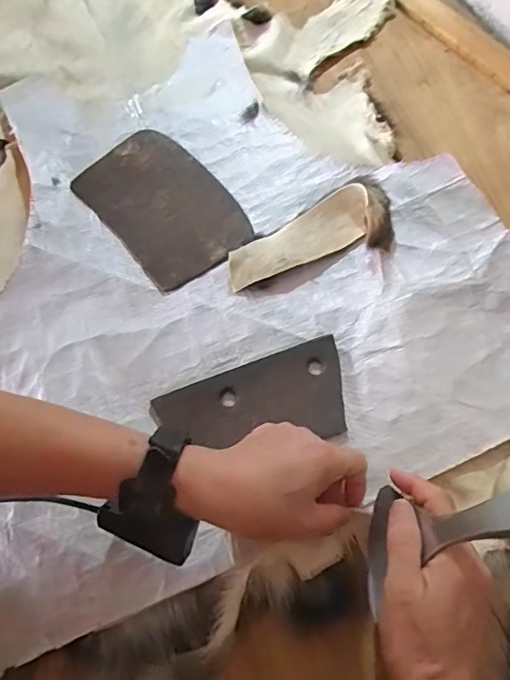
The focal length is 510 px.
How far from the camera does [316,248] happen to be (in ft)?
1.72

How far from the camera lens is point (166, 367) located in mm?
486

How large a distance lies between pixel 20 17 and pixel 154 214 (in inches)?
15.96

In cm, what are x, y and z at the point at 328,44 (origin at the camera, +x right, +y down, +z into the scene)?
(9.9, -40.0, 66.5)

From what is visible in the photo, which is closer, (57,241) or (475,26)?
(57,241)

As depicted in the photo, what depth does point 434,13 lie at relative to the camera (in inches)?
26.79

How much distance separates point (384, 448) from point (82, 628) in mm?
271

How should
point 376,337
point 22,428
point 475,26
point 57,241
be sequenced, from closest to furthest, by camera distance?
point 22,428, point 376,337, point 57,241, point 475,26

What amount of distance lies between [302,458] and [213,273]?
0.758 feet

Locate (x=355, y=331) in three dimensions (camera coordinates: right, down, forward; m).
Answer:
(0.095, -0.008, 0.488)

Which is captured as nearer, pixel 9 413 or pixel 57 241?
pixel 9 413

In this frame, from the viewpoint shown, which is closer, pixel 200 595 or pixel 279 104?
pixel 200 595

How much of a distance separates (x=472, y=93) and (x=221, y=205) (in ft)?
1.18

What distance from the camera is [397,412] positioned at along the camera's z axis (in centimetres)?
45.0

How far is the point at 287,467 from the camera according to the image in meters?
0.36

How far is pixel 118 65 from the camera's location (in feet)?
2.13

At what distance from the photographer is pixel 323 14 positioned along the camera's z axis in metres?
0.69

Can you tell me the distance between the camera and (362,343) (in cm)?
48.0

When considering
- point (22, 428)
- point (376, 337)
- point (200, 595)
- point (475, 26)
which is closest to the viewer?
point (22, 428)

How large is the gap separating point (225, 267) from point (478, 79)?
0.42 metres

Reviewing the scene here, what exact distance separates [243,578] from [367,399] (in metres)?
0.18

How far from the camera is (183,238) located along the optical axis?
0.55 metres

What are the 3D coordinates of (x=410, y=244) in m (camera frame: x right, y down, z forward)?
(0.160, -0.098, 0.517)
